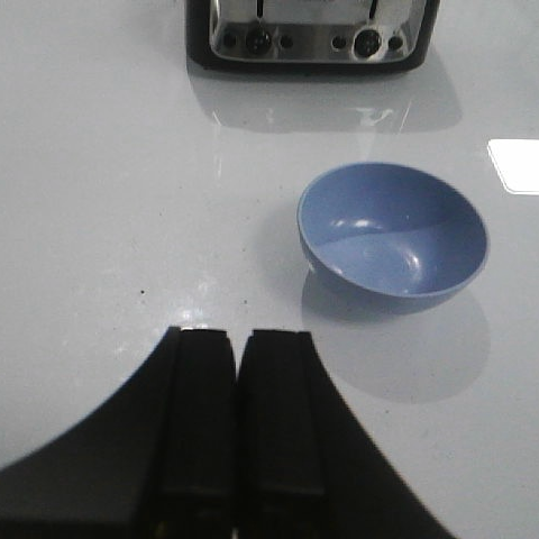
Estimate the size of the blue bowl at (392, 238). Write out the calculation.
Physical size ≈ 13.1 cm
Edge pixels: (298, 217), (486, 258)
Size in the image = sqrt((486 - 298)^2 + (258 - 217)^2) = 192 px
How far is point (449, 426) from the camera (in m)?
0.353
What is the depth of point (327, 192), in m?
0.436
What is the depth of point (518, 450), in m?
0.344
